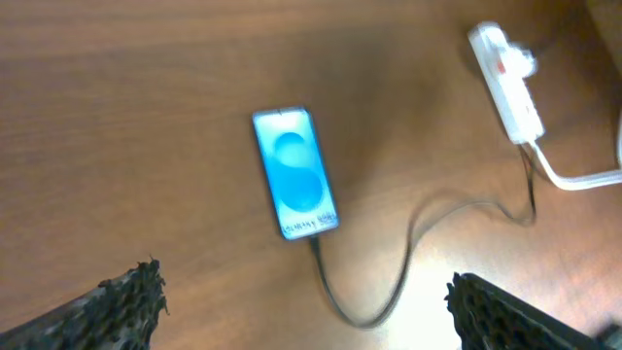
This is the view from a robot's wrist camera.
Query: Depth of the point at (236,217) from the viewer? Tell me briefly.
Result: The camera is 0.365 m from the point at (236,217).
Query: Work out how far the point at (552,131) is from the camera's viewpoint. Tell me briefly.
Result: The depth is 0.583 m.
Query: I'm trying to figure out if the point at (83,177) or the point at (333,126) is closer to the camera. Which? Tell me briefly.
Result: The point at (83,177) is closer.
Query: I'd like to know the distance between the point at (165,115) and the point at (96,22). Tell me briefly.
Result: They're about 0.134 m apart.
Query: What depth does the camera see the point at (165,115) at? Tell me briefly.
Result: Somewhere near 0.364 m.
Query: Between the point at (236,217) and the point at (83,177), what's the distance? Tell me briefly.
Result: 0.162 m or so.
